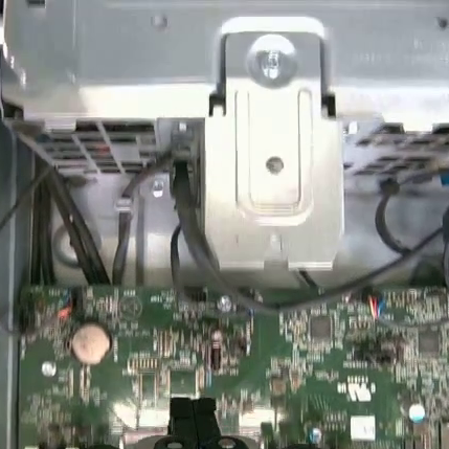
(1) open gripper how much for the round coin battery at 89,341 (centimeters)? Round it. Answer in JSON.
Solution: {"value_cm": 2}
(2) distance from camera to the round coin battery at 89,341 (centimeters)? Round it. Answer in JSON.
Solution: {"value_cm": 22}
